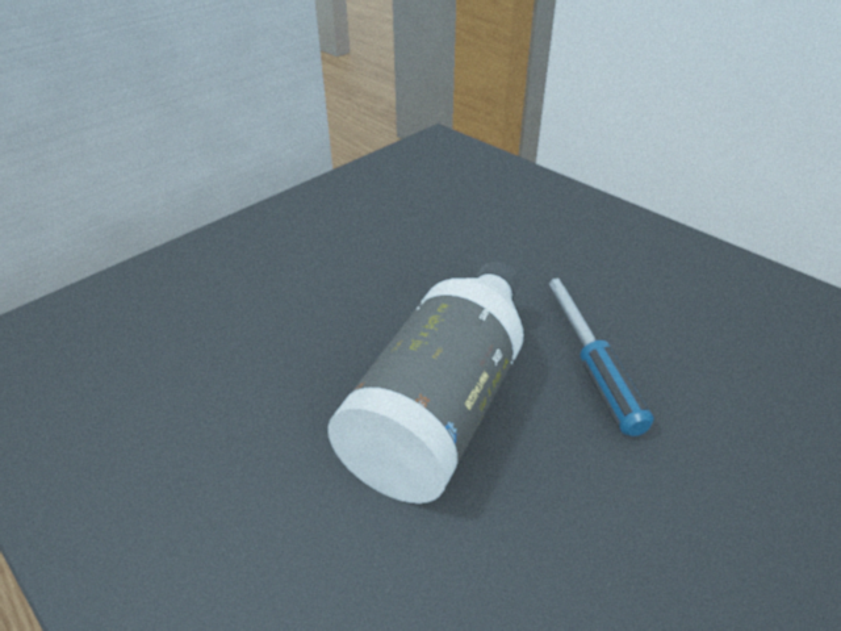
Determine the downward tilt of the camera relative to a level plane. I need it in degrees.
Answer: 41 degrees
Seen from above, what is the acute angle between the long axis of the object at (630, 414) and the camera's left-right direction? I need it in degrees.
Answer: 79 degrees
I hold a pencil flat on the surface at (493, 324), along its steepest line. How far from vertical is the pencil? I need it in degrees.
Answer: 50 degrees
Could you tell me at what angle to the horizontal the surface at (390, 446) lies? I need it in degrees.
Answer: 90 degrees
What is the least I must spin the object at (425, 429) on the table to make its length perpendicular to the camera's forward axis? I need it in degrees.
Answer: 64 degrees
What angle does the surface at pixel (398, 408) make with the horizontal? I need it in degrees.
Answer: 9 degrees
